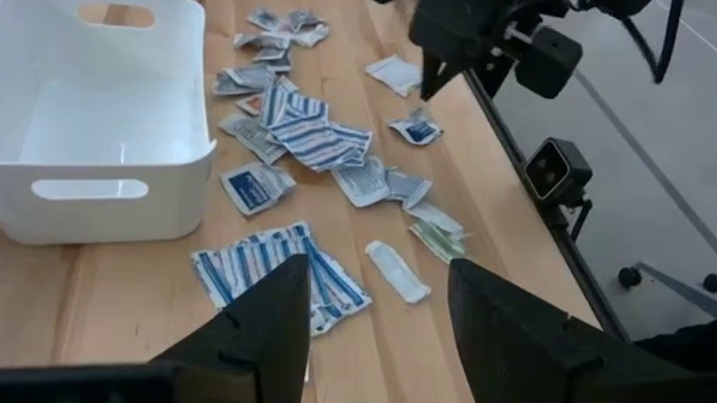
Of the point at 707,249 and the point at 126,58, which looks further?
the point at 707,249

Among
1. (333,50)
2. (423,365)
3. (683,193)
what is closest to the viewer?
(423,365)

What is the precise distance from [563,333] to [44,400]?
0.067 meters

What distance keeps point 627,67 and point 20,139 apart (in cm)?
322.9

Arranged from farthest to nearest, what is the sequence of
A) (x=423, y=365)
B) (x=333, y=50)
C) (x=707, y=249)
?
1. (x=707, y=249)
2. (x=333, y=50)
3. (x=423, y=365)

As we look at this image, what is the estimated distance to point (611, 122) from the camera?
2.370 meters

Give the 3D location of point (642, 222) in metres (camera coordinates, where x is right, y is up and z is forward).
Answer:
(1.151, -0.086, 1.882)

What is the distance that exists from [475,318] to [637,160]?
2464mm

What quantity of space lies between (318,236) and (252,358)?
0.284 m

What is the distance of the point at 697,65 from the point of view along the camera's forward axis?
3124 millimetres

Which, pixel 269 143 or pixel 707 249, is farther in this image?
pixel 707 249

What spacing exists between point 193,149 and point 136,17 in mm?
159

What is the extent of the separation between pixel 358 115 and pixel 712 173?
249.1 centimetres

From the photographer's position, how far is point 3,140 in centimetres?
29.0

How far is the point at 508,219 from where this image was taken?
1.358 ft

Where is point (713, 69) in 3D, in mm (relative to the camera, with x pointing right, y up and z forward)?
(2398, 890, 3134)

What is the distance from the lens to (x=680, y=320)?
1568 mm

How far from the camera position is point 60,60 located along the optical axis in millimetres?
363

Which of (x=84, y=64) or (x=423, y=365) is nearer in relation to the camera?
(x=423, y=365)

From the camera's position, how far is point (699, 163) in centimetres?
229.5

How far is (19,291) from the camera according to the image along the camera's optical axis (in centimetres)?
26.0

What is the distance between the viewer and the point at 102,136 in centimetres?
35.1

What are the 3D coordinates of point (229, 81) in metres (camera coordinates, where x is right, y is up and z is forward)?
(-0.124, 0.115, 0.433)
